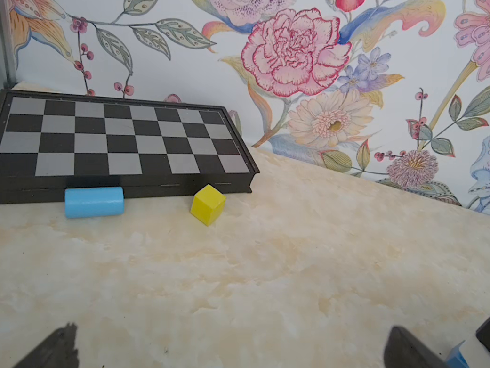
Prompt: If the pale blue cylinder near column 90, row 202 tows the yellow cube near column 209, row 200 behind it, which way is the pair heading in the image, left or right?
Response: left

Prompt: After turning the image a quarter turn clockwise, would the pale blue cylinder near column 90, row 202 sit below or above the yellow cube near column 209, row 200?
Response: above

